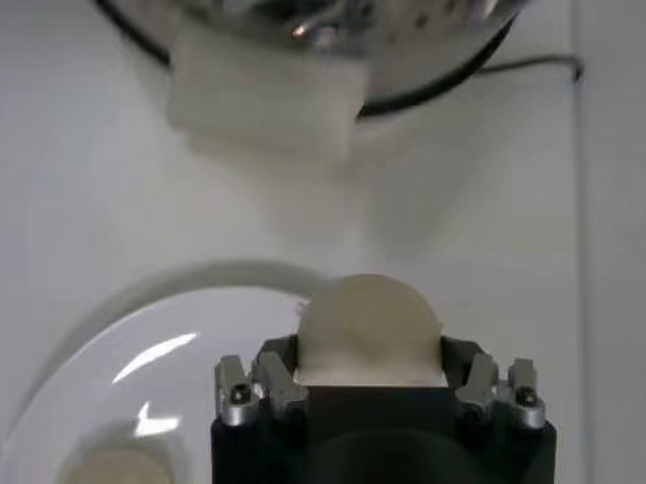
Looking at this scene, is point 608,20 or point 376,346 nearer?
point 376,346

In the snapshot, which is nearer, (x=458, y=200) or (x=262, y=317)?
(x=262, y=317)

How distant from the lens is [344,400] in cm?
15.5

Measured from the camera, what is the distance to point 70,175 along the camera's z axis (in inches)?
14.68

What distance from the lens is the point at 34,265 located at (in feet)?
1.174

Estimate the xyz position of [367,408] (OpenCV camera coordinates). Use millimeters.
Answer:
(16, 58, 150)

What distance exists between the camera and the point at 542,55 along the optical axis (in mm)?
471

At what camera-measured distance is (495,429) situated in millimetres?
142

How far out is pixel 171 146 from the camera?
389 mm

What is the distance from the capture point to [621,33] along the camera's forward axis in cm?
49.2

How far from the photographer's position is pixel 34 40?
387 millimetres

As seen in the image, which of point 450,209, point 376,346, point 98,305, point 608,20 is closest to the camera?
point 376,346

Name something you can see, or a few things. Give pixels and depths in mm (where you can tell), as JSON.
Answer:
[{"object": "held bun", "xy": [367, 329]}, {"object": "plate", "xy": [173, 380], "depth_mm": 353}]

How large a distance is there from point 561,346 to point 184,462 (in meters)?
0.359

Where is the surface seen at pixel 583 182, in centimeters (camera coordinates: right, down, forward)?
(28.1, -6.5, 44.7)

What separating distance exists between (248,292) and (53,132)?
0.703ft

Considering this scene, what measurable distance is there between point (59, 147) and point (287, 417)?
342 mm

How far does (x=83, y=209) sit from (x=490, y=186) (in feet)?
1.234
